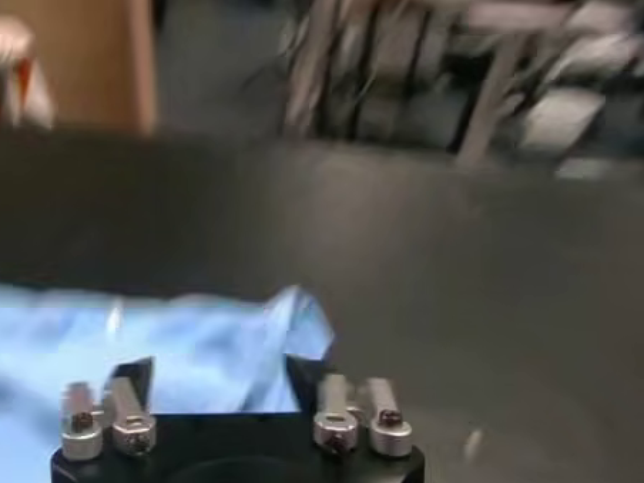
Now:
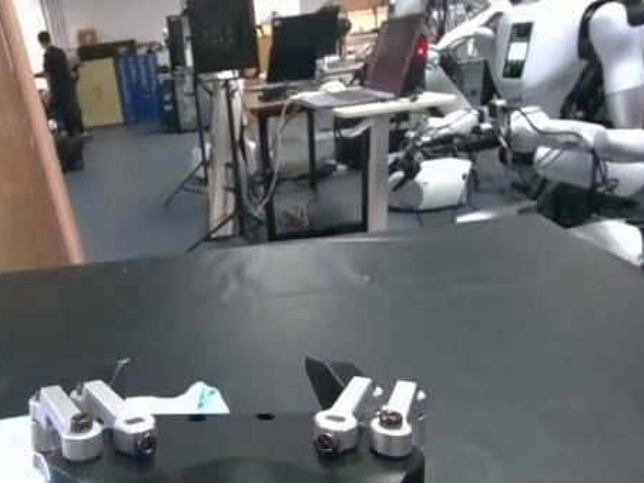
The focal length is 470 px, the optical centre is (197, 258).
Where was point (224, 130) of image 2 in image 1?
[327, 16]
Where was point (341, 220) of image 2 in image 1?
[426, 135]
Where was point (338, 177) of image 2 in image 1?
[439, 92]
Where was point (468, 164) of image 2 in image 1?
[595, 106]
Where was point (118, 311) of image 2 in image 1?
[212, 187]
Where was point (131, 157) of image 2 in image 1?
[218, 24]
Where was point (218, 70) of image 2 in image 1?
out of view
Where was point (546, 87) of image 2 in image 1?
out of view
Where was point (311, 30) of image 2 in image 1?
out of view
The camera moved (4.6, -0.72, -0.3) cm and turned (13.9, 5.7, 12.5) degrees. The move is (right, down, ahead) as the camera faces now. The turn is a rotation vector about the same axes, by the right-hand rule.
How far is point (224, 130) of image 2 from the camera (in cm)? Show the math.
Match in image 1: (327, 16)
Lens distortion: small
With the camera's turn undone = (327, 16) rotated by (-13.9, -5.7, -12.5) degrees = (231, 134)
Parallax in x = 231 - 224 = 7 px, too small to triangulate
Estimated depth ≈ 243.0 cm
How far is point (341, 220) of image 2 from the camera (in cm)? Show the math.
Match in image 1: (426, 135)
Lens distortion: small
With the camera's turn undone = (426, 135) rotated by (-13.9, -5.7, -12.5) degrees = (345, 216)
Parallax in x = 345 - 341 = 4 px, too small to triangulate
Estimated depth ≈ 278.1 cm
